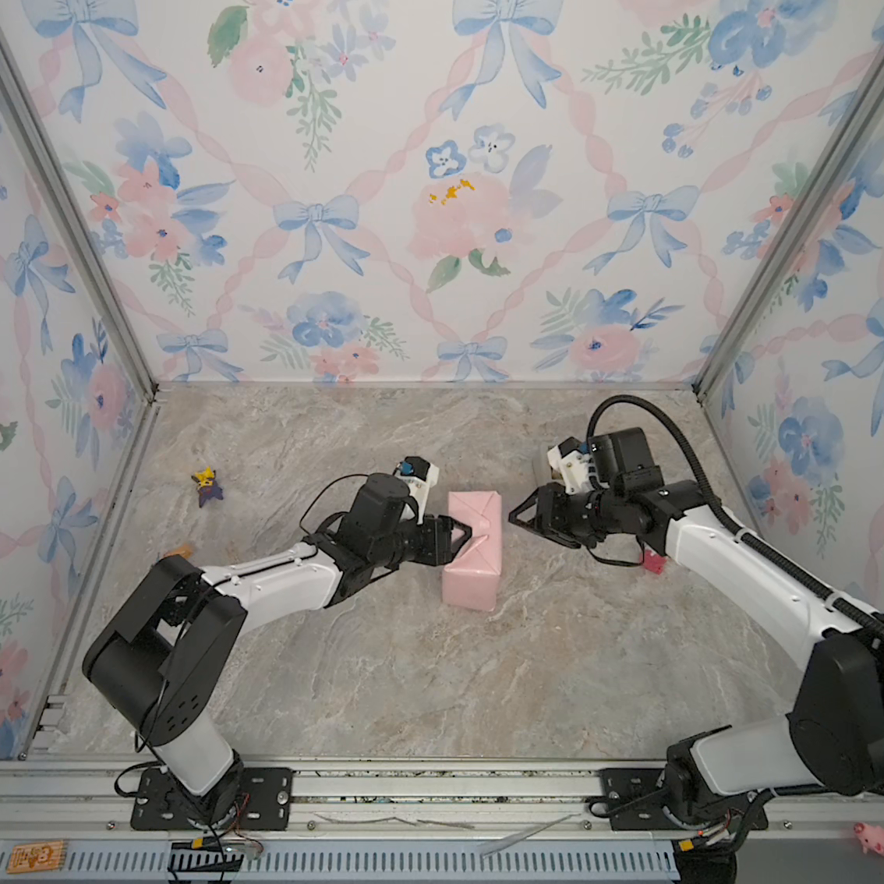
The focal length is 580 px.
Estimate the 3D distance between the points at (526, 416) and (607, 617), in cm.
44.0
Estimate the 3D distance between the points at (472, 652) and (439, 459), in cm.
37.7
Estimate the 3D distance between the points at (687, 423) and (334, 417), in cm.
72.6
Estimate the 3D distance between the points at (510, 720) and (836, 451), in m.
0.657
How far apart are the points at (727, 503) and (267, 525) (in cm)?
83.4
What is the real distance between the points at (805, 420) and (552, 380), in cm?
47.1
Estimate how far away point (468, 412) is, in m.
1.205
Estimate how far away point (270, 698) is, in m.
0.841
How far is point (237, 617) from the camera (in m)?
0.477
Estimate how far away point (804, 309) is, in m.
0.995
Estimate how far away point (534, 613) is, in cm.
92.6
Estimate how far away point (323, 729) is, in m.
0.813
